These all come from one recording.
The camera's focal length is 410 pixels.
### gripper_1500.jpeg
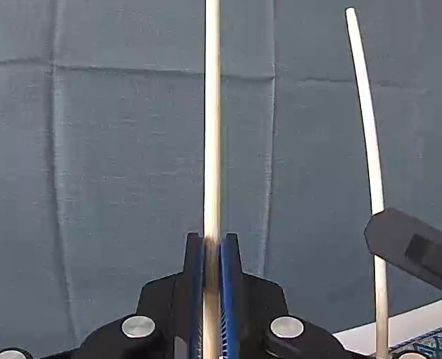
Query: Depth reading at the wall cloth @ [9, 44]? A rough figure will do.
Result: 306 mm
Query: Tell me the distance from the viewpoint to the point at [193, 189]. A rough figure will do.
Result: 384 mm
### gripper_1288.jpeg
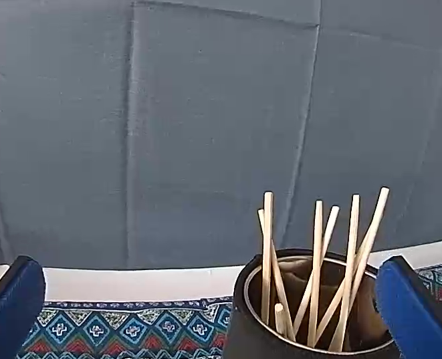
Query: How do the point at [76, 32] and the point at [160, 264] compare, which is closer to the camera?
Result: the point at [76, 32]
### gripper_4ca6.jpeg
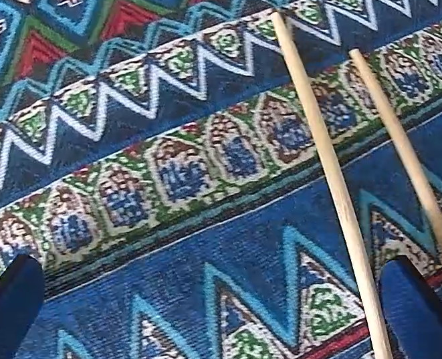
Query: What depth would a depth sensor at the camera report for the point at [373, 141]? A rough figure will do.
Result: 130 mm
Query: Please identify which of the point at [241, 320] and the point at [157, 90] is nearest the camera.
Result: the point at [241, 320]
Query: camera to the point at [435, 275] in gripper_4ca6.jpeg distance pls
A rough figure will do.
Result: 118 mm
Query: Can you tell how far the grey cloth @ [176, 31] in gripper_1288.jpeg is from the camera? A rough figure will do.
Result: 393 mm
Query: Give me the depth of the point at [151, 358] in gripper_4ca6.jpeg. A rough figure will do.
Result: 109 mm
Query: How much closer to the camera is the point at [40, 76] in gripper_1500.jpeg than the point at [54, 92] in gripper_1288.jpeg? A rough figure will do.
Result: 63 mm
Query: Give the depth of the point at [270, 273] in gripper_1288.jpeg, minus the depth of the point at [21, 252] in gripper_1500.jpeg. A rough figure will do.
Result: -92 mm
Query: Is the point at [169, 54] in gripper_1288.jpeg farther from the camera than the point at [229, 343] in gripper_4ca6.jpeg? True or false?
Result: true
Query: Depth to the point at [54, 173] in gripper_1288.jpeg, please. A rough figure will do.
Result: 413 mm
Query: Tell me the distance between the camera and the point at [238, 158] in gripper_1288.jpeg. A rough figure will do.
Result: 464 mm
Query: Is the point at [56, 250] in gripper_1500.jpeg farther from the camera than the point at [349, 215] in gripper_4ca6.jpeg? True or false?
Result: true
